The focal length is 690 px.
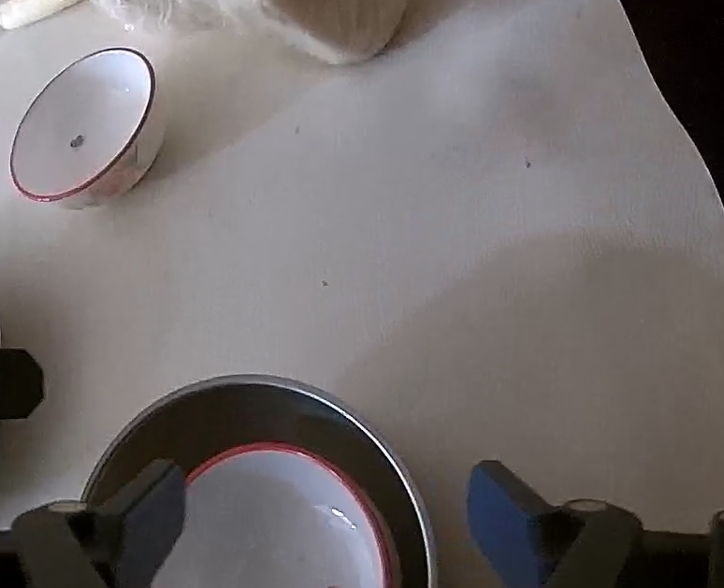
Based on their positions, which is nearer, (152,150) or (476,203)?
(476,203)

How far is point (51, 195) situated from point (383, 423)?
193mm

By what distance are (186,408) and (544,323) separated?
13.3 centimetres

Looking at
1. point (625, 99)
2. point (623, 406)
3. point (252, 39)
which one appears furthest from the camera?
point (252, 39)

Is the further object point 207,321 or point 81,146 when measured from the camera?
point 81,146

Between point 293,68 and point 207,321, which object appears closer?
point 207,321

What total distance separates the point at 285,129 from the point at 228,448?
0.162 m

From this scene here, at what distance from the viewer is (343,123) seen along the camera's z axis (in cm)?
30.7

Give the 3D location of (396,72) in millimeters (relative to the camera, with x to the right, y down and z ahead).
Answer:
(17, -105, 309)

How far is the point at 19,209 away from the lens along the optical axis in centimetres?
35.6

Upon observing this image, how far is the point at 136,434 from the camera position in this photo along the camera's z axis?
21.8 cm

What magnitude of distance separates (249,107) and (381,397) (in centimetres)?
16.5

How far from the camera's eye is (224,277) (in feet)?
0.972

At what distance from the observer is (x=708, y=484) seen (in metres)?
0.207

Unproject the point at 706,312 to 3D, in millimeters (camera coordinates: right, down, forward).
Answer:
(128, 7, 228)

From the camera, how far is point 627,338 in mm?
235

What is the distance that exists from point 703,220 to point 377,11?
0.172 metres

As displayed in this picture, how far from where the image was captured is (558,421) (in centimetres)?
23.3

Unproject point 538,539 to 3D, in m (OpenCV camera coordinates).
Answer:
(0.027, 0.036, 0.094)

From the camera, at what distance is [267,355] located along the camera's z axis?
276 millimetres

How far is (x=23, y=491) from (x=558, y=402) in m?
0.244

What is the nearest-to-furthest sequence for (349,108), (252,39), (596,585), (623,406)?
1. (596,585)
2. (623,406)
3. (349,108)
4. (252,39)

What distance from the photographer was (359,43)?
0.304 metres
